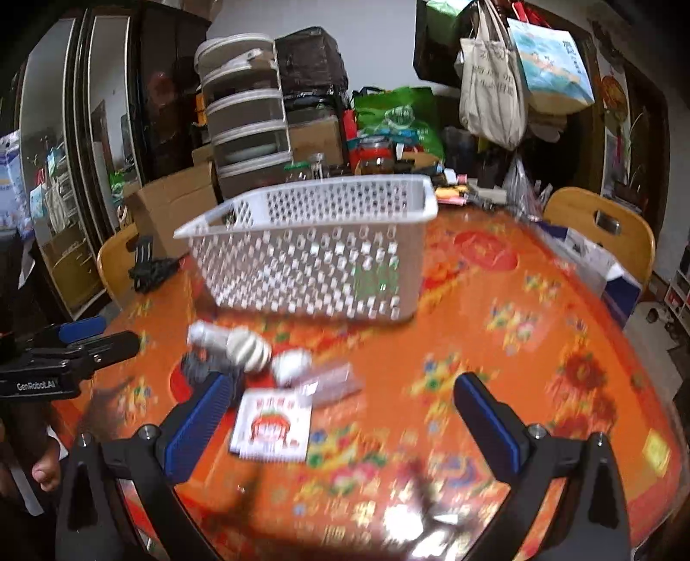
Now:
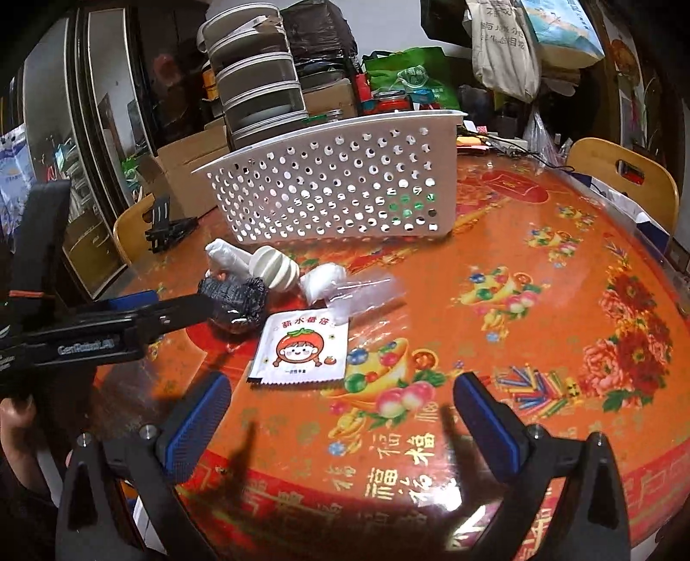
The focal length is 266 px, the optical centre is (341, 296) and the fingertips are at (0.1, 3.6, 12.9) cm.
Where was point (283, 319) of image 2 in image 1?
[257, 397]
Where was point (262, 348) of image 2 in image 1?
[239, 424]
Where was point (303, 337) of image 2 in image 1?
[273, 417]
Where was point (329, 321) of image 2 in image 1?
[295, 405]
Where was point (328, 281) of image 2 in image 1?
[296, 368]
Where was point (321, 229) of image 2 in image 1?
[292, 306]
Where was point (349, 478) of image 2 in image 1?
[310, 531]
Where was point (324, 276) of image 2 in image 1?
[292, 363]
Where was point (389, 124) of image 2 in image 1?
[360, 224]
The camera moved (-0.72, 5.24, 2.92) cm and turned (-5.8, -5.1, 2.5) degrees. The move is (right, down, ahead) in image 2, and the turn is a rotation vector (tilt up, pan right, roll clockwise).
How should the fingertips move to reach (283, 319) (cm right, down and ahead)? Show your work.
In image 1: (257, 397)
Lens distortion: too large to triangulate
Depth by eye ~ 19.7 cm
Right of the camera = (x - centre x) * depth / focal length = (283 - 341) * 19.7 / 266 = -4.3 cm
Down from the camera = (y - centre y) * depth / focal length = (319 - 296) * 19.7 / 266 = 1.7 cm
From the fingertips = (right, down, depth) - fingertips = (-4.3, 1.7, 19.7) - (0.1, 3.6, 12.9) = (-4.4, -1.9, 6.8) cm
Between the fingers? no
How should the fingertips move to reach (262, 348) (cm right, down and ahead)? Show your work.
In image 1: (239, 424)
Lens distortion: too large to triangulate
Depth by eye ~ 18.0 cm
Right of the camera ~ -5.6 cm
Down from the camera ~ 3.7 cm
From the fingertips = (right, down, depth) - fingertips = (-5.6, 3.7, 18.0) - (0.1, 3.6, 12.9) = (-5.7, 0.1, 5.1) cm
Between the fingers? no
